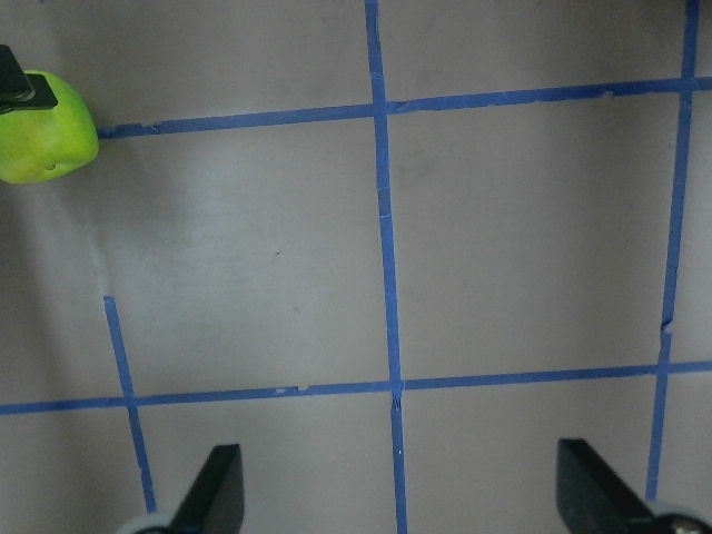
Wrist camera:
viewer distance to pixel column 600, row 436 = 47.9 cm
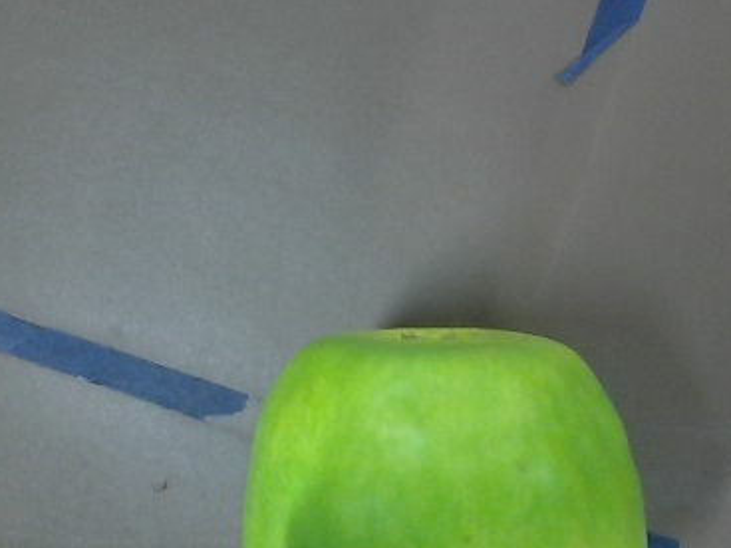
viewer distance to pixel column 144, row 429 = 23.6 cm
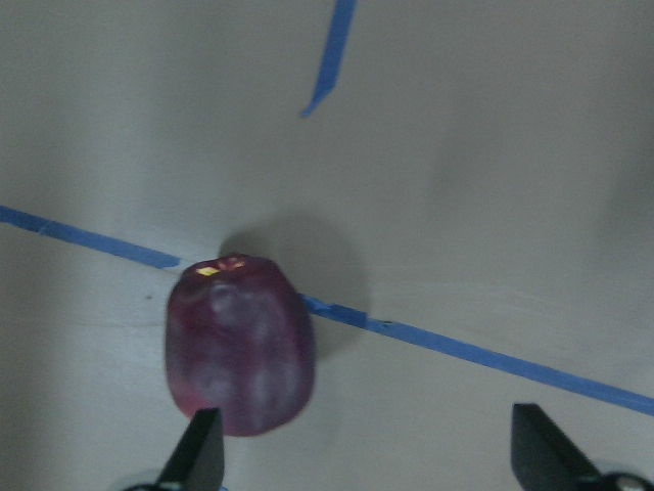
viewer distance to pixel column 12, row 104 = 26.1 cm
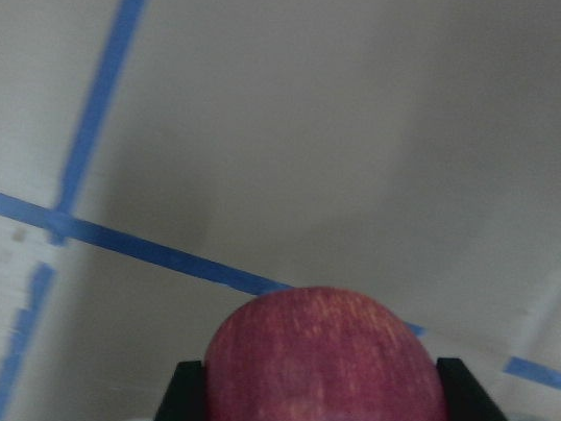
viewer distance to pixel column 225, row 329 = 16.2 cm
